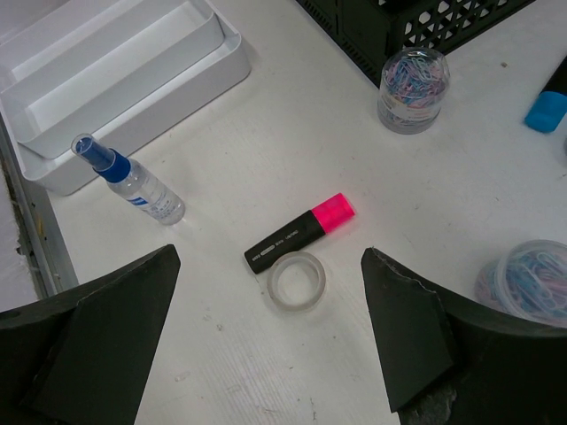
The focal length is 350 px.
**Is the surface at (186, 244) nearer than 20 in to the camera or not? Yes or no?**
Yes

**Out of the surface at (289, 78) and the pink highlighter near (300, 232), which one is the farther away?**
surface at (289, 78)

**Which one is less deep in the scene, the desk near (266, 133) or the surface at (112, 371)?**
surface at (112, 371)

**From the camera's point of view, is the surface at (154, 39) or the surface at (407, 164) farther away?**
surface at (154, 39)

